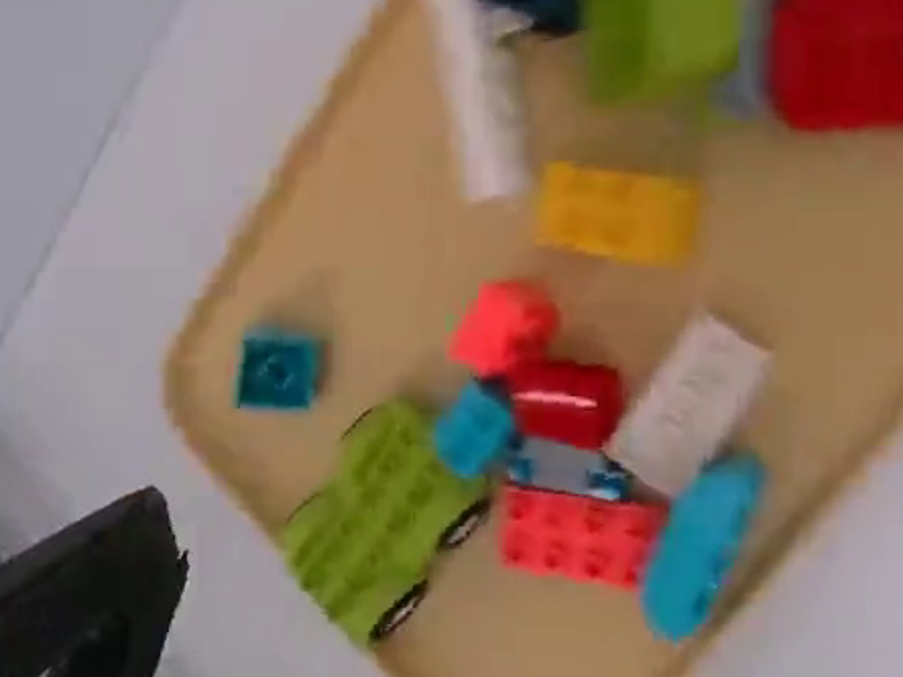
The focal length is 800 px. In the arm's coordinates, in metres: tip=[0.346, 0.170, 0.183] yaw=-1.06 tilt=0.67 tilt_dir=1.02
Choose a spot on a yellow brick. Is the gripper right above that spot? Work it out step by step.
Yellow brick: pixel (619, 210)
Where the gripper would land: (769, 396)
Error right in the picture ~ -0.048 m
Error up in the picture ~ 0.068 m
Picture right, in the arm's axes = (cos(yaw), sin(yaw)) = (cos(-1.06), sin(-1.06)) = (0.489, -0.872)
Picture up, in the arm's axes = (-sin(yaw), cos(yaw)) = (0.872, 0.489)
Move = error right * picture right + error up * picture up = -0.048 * (0.489, -0.872) + 0.068 * (0.872, 0.489) = (0.036, 0.075) m
New position = tip + move = (0.346, 0.170) + (0.036, 0.075) = (0.382, 0.245) m
Length of the move = sqrt(0.036**2 + 0.075**2) = 0.083 m
Lined up (within 0.02 m)? 0.083 >= 0.02, so no
